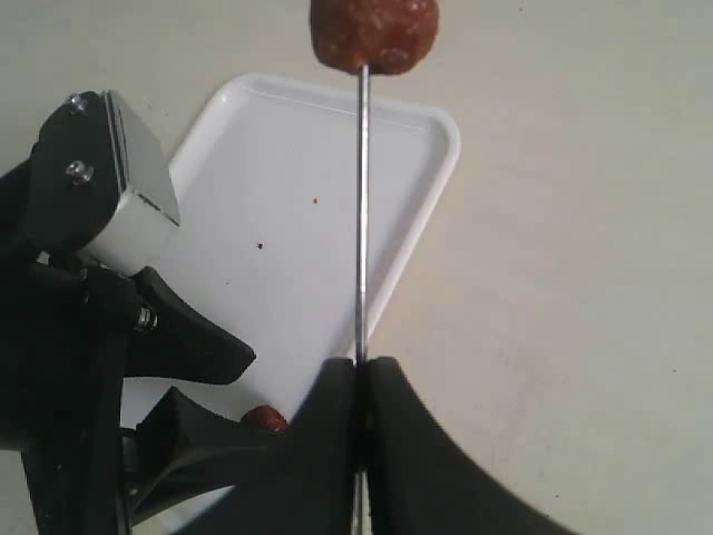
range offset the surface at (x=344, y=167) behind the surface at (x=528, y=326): 7.7cm
